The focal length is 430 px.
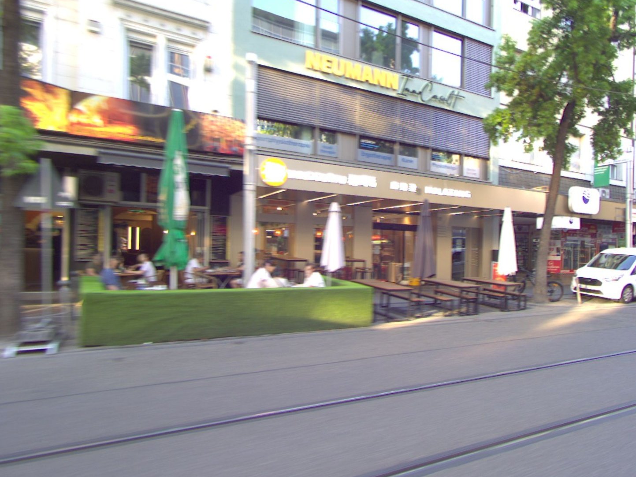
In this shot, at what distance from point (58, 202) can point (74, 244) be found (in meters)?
4.53

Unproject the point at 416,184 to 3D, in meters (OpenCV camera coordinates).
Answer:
(3.11, -1.63, 13.64)

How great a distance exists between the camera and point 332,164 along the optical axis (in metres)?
12.2

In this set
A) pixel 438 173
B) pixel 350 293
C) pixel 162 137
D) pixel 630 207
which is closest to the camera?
pixel 350 293

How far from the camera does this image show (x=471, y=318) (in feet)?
32.3

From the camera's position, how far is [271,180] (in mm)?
11343

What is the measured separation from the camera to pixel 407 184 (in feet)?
44.2

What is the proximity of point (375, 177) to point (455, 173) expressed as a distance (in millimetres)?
6025

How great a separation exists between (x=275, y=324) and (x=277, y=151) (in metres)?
4.97

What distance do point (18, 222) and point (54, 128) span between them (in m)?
2.99

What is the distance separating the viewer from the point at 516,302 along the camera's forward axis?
12.2 meters

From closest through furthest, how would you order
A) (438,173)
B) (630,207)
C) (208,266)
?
1. (208,266)
2. (438,173)
3. (630,207)

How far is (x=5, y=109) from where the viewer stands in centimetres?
659

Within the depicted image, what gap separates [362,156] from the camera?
1566 cm

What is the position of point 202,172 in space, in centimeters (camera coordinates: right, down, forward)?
(-329, -180, 1254)

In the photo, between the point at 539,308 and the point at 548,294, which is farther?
the point at 548,294

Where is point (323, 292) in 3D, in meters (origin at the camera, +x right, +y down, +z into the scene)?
(0.11, 1.05, 8.78)

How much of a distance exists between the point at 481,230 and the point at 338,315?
1166 centimetres

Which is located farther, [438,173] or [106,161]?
[438,173]

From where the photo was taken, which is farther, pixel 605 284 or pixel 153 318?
pixel 605 284

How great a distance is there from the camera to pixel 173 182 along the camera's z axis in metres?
8.84

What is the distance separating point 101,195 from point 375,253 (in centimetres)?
1115

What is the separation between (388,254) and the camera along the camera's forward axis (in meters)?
17.1
